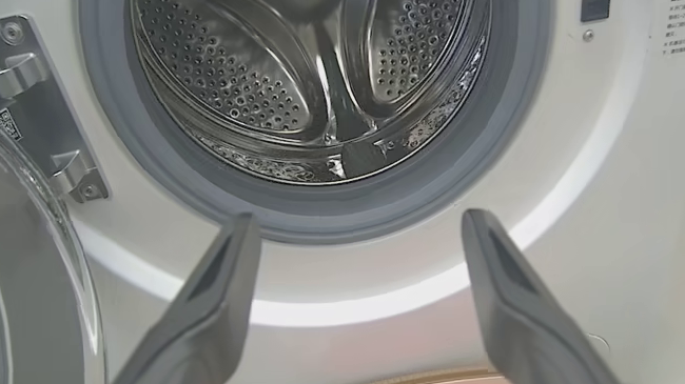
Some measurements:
Work out how far point (314, 365) is from the camera's viewpoint. Answer in m. Round it. 0.46
Pick the nearer of point (638, 361) and point (524, 222). point (524, 222)
Estimate the distance that separates point (638, 361) and point (623, 95). Answer in m. Round it. 0.30
How far does point (576, 104) sit from point (73, 104) in m? Round it. 0.34
